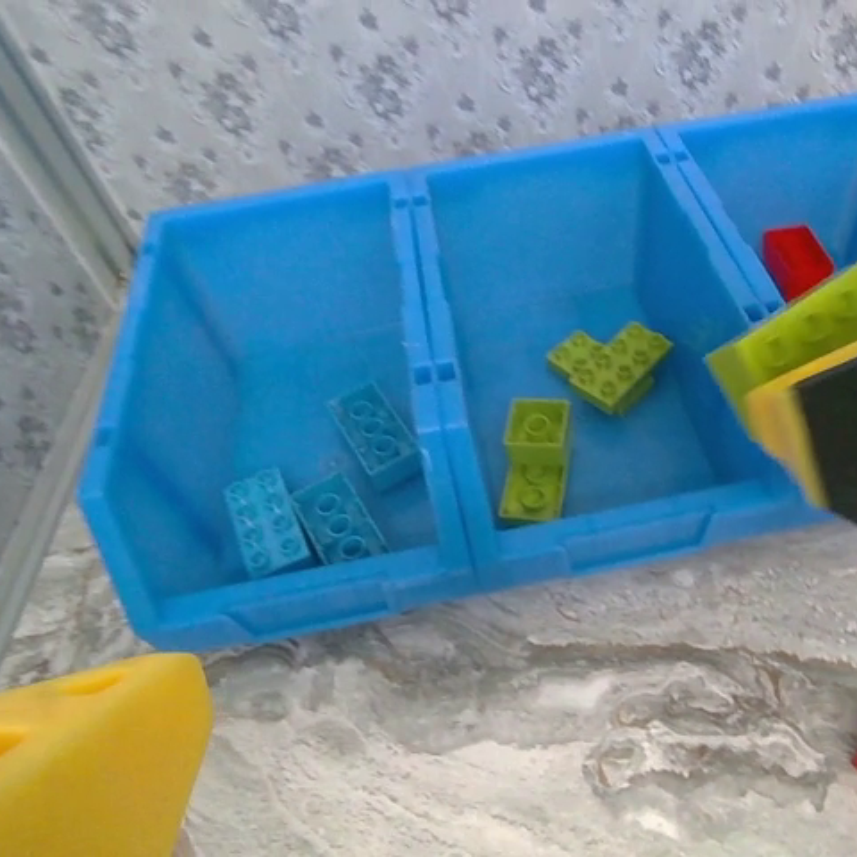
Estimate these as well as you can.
Toward the lime green brick located at (538, 436), the red lego located at (798, 263) must move in the image in this vertical direction: down.
Measured against the lime green brick located at (538, 436), the red lego located at (798, 263) falls to the right in the image.
Direction to move the gripper sideways, toward the light blue brick located at (343, 531): left.
In this picture, the red lego located at (798, 263) is positioned, with respect to the light blue lego located at (272, 543), to the right.
The way the light blue lego located at (272, 543) must go, vertically in the frame, to land at the red lego located at (798, 263) is up.
